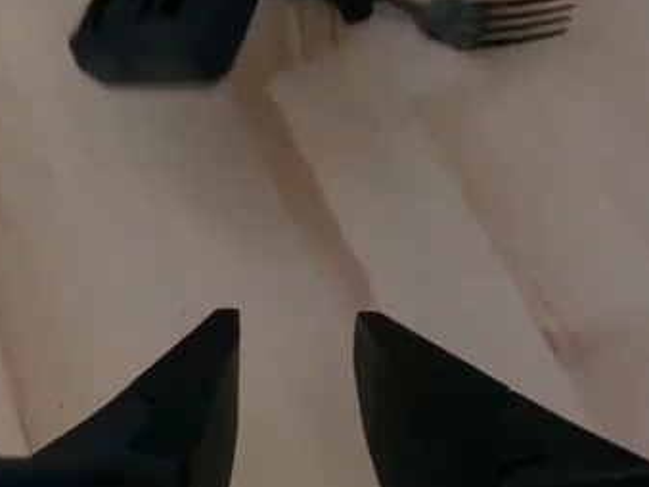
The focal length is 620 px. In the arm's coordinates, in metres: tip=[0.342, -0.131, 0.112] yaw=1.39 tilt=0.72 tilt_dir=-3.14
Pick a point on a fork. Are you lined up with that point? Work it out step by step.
Fork: at (466, 22)
Going straight down, the gripper lands at: (334, 408)
Gap right in the picture ≈ 0.061 m
Gap up in the picture ≈ 0.147 m
Picture right, in the arm's axes = (cos(yaw), sin(yaw)) = (cos(1.39), sin(1.39)) = (0.180, 0.984)
Picture up, in the arm's axes = (-sin(yaw), cos(yaw)) = (-0.984, 0.180)
Move = gap right × picture right + gap up × picture up = 0.061 × (0.180, 0.984) + 0.147 × (-0.984, 0.180) = (-0.134, 0.086) m
Goal = tip + move = (0.342, -0.131) + (-0.134, 0.086) = (0.208, -0.045) m
Distance to move = √((-0.134)² + 0.086²) = 0.159 m
Lined up (within 0.02 m)? 0.159 ≥ 0.02, so no
